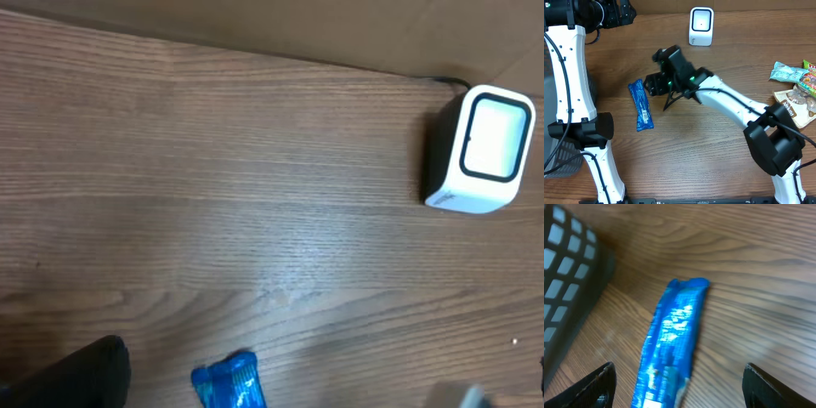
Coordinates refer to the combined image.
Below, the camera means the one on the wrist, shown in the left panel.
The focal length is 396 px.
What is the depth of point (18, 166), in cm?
35.1
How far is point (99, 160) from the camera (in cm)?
37.1
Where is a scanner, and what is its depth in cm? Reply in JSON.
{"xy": [481, 150], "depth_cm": 40.3}
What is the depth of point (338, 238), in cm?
42.5
